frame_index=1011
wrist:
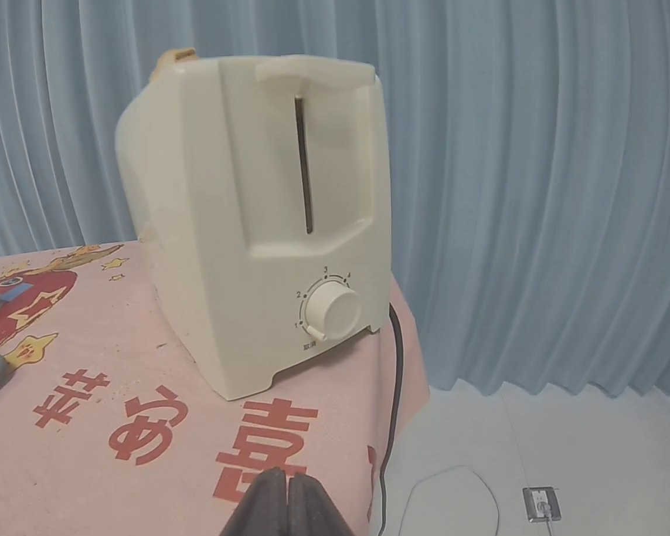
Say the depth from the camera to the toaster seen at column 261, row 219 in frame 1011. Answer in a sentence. Its depth is about 13.2 centimeters.
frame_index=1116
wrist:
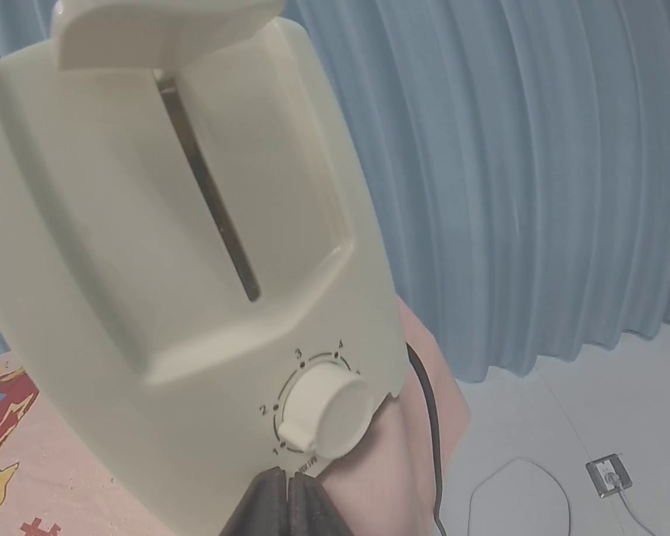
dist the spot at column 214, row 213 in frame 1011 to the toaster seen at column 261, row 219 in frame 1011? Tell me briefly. About 2.3 centimeters, straight-line.
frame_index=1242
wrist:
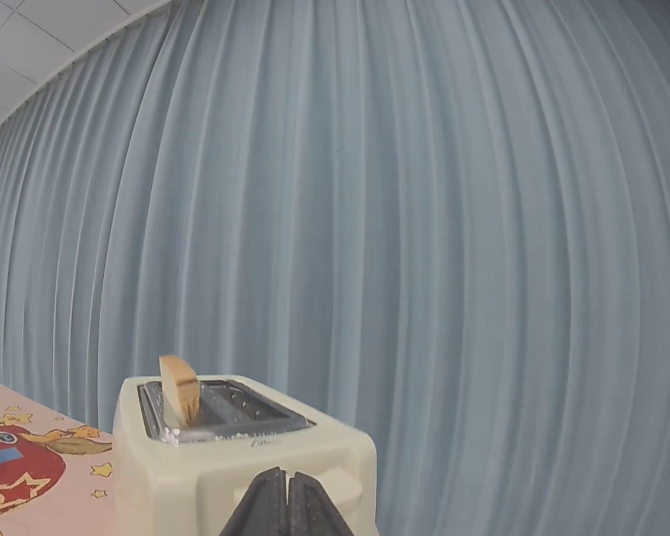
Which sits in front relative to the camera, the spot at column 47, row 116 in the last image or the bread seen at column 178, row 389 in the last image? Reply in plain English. Looks like the bread seen at column 178, row 389 in the last image.
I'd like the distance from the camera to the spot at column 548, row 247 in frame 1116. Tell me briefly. Looks like 83.2 centimeters.
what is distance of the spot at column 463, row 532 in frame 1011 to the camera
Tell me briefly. 63.4 centimeters from the camera.
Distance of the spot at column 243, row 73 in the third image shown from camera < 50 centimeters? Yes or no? no
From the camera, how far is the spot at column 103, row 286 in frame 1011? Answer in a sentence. I'd estimate 29.3 centimeters.
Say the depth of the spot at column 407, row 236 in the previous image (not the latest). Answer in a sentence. The depth is 83.0 centimeters.
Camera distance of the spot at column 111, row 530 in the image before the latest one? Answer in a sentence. It's roughly 8.4 centimeters from the lens.
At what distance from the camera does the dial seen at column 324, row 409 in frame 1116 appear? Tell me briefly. About 7.6 centimeters.
